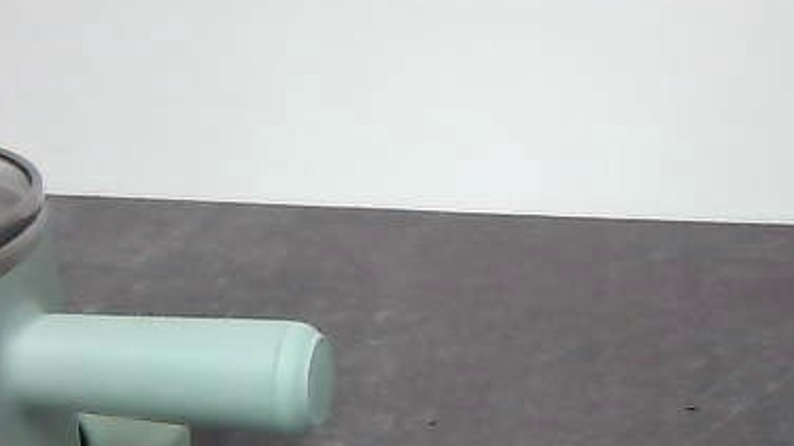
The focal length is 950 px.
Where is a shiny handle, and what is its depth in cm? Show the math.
Position in the image: (247, 372)
Edges: (2, 360), (331, 378)
Apparent span = √((331 - 2)² + (378 - 360)²) = 329 px
Physical span ≈ 8.6 cm
Distance from the camera = focal length · physical span / apparent span = 950 · 8.6 / 329 = 24.8 cm
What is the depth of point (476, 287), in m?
0.601
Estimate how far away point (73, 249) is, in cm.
63.8
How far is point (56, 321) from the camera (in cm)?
26.3
